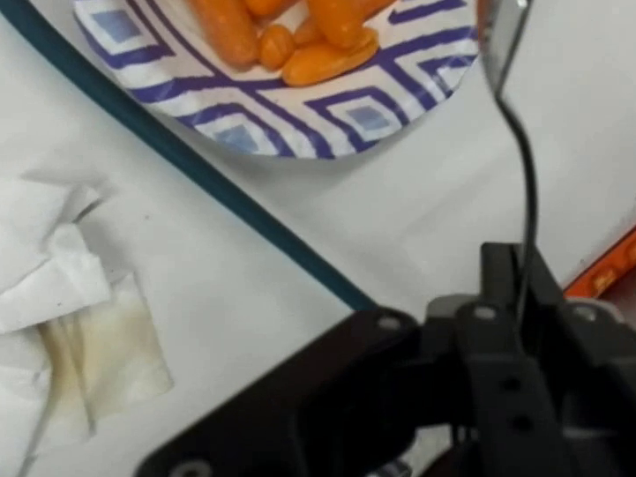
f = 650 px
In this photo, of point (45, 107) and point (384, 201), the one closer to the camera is point (45, 107).
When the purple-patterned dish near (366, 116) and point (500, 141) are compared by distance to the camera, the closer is the purple-patterned dish near (366, 116).
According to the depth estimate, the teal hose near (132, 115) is 214 millimetres from the camera.
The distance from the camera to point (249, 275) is 275 millimetres.
